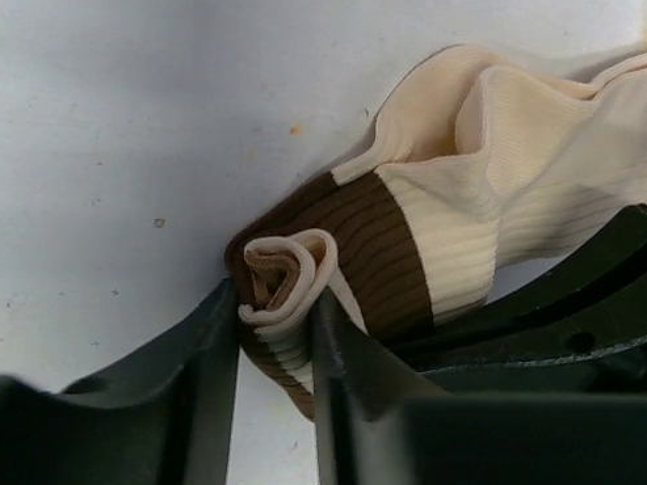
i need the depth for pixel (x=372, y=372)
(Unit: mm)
84 mm
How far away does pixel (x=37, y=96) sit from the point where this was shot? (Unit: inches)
4 in
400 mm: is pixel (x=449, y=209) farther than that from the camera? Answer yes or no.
no
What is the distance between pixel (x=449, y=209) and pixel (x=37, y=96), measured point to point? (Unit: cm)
12 cm
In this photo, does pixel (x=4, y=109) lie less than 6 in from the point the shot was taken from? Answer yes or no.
yes
